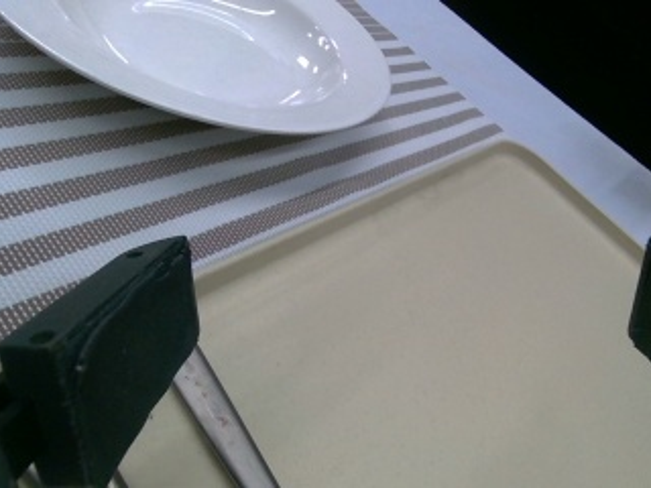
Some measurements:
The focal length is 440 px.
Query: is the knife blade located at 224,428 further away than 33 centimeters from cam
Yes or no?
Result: No
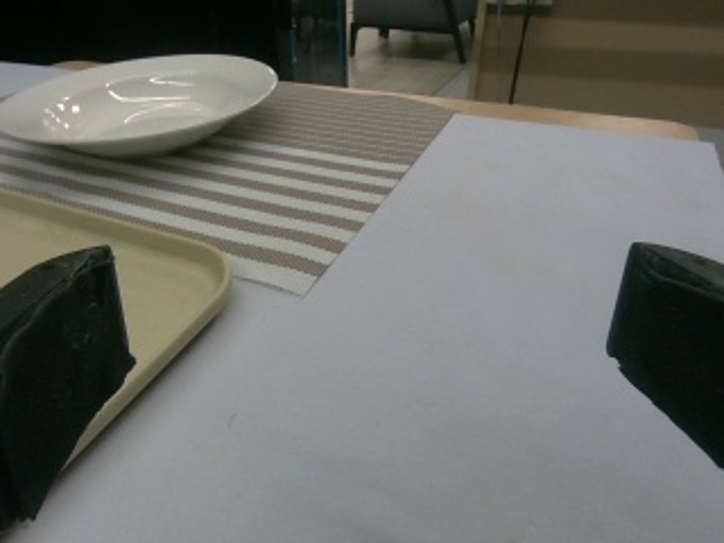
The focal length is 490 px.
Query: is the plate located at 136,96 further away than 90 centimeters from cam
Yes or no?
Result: No
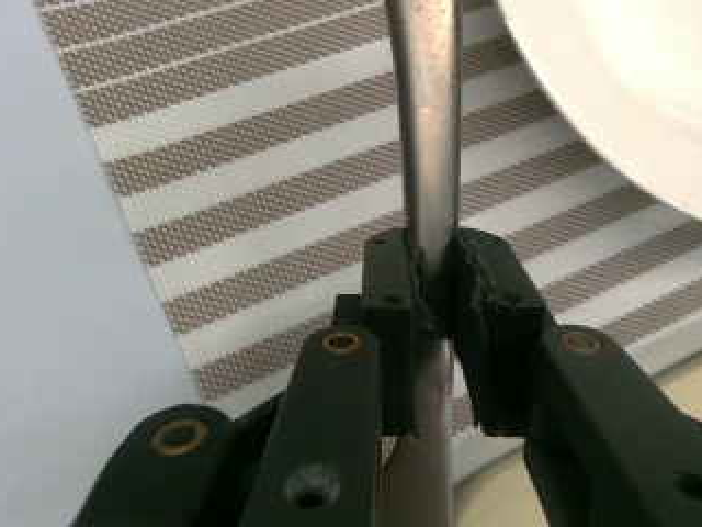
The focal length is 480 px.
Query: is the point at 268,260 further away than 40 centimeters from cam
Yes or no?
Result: No
